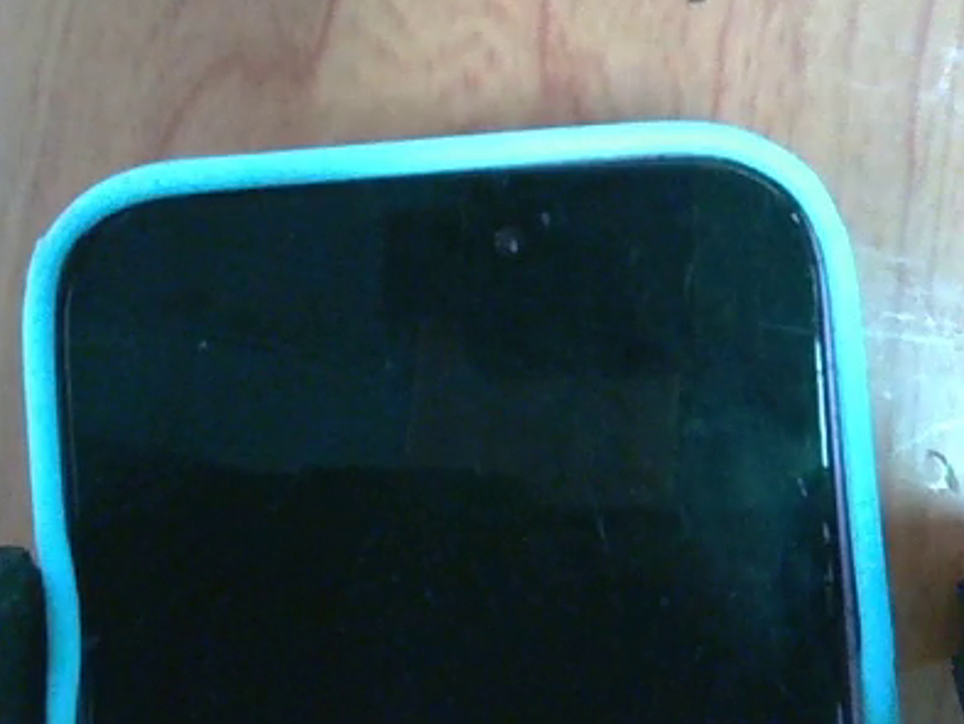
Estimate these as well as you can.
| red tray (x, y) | not in the image |
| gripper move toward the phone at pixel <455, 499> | 0.005m left, then 0.015m up, then 0.002m back |
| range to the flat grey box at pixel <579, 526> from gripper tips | no flat grey box in this image |
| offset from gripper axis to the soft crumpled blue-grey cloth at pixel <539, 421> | not visible |
